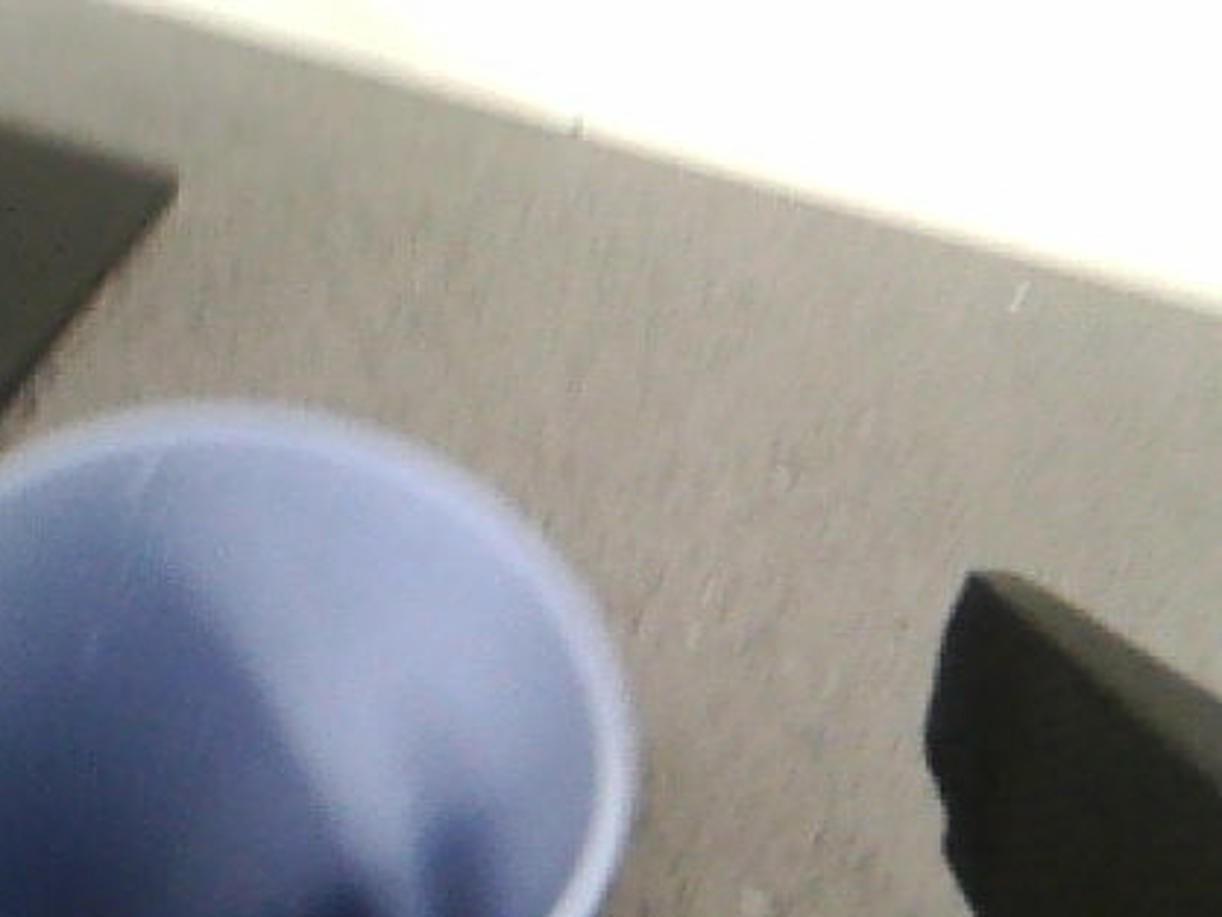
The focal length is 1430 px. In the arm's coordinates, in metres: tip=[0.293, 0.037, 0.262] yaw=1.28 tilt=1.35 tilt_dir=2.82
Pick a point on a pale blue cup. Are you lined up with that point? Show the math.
Pale blue cup: pixel (244, 713)
Spot straight below the gripper: below the image
Error right in the image ≈ -0.015 m
Error up in the image ≈ 0.063 m
Image right, in the arm's axes = (cos(yaw), sin(yaw)) = (cos(1.28), sin(1.28)) = (0.287, 0.958)
Image up, in the arm's axes = (-sin(yaw), cos(yaw)) = (-0.958, 0.287)
Move = error right * image right + error up * image up = -0.015 * (0.287, 0.958) + 0.063 * (-0.958, 0.287) = (-0.065, 0.004) m
Target = tip + move = (0.293, 0.037) + (-0.065, 0.004) = (0.228, 0.041) m
Distance to move = sqrt((-0.065)^2 + 0.004^2) = 0.065 m
Lined up (within 0.02 m)? 0.065 >= 0.02, so no
